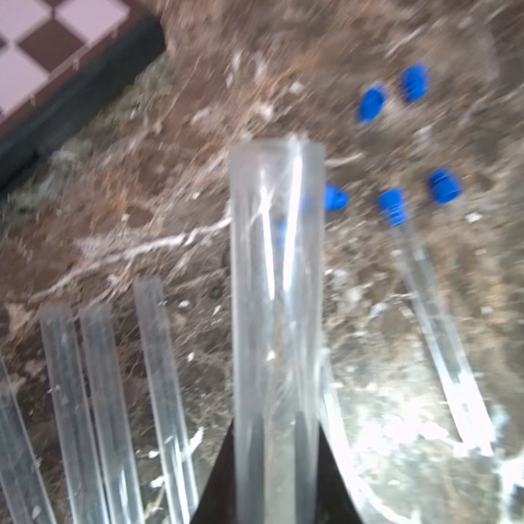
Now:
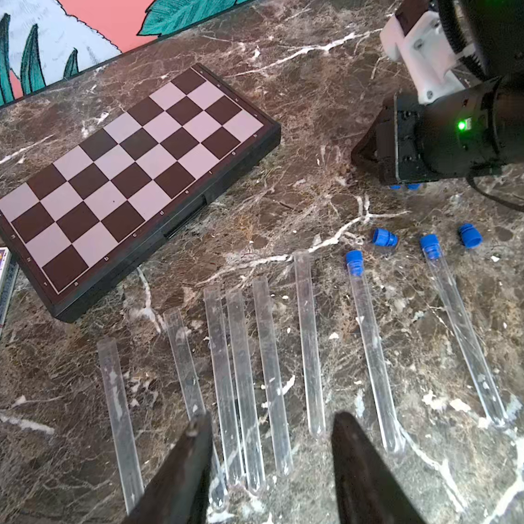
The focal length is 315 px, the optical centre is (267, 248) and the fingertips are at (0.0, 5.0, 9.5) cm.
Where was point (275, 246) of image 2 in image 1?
[166, 222]
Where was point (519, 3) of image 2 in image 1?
out of view
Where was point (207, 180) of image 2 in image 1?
[26, 115]
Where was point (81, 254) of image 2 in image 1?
out of view
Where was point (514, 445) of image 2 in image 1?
[499, 472]
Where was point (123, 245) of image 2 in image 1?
out of view
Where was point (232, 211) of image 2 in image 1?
[91, 166]
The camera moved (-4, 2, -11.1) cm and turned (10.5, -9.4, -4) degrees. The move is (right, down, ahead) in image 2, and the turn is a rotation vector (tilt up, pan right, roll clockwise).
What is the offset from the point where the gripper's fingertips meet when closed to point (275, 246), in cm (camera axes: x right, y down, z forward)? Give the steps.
Match in image 1: (166, 222)
Lens distortion: small
Without the rotation = (166, 222) rotated by (-10.5, 9.4, 4) degrees = (221, 275)
Parallax in x = 221 - 275 = -54 px
Pixels from centre = 221 - 267 = -46 px
Depth = (focal length · move right - pixels from centre · move ahead) / parallax = (315 · (-4) - (-46) · (-11.1)) / (-54) = (-1260 - 510.6) / (-54) = -1770.6 / (-54) = 32.8 cm
Right of the camera = (x - centre x) · depth / focal length = (275 - 267) · 32.8 / 315 = 0.8 cm
Down from the camera = (y - centre y) · depth / focal length = (246 - 248) · 32.8 / 315 = -0.2 cm
Offset = (right, down, depth) - fingertips = (0.8, -0.2, 32.8) - (0.0, 5.0, 9.5) = (0.8, -5.2, 23.3) cm
Would the fingertips close on that exact spot? no
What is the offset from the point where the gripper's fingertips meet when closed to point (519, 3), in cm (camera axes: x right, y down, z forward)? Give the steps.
Match in image 1: out of view, so can't triangulate
Estimated depth ≈ 15.0 cm
Right of the camera ≈ 12.1 cm
Down from the camera ≈ -11.0 cm
Offset = (right, down, depth) - fingertips = (12.1, -11.0, 15.0) - (0.0, 5.0, 9.5) = (12.1, -16.0, 5.5) cm
Would the fingertips close on that exact spot? no
